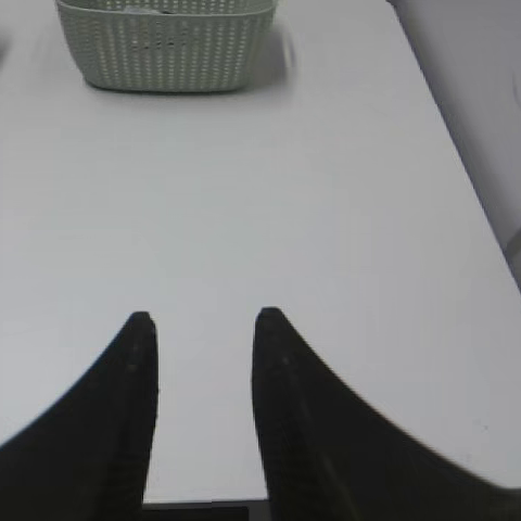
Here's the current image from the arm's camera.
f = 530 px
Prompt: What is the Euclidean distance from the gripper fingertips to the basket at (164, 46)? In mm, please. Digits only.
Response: 387

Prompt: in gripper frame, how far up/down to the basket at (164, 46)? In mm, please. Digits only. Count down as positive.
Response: -35

